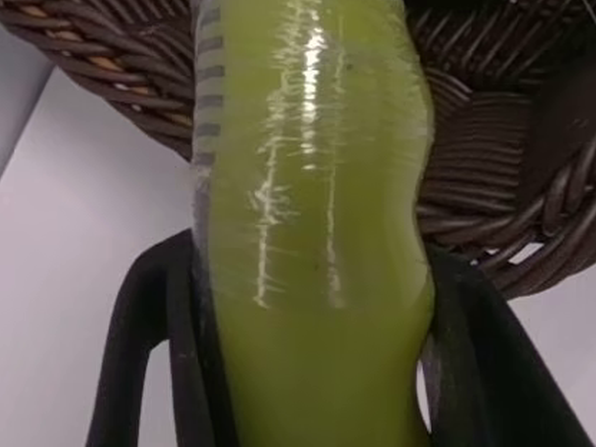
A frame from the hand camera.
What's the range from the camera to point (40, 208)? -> 35.9 cm
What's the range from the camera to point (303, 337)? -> 10.0 cm
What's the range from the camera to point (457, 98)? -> 25.8 cm
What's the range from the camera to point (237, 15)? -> 10.6 cm
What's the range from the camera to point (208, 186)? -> 10.7 cm
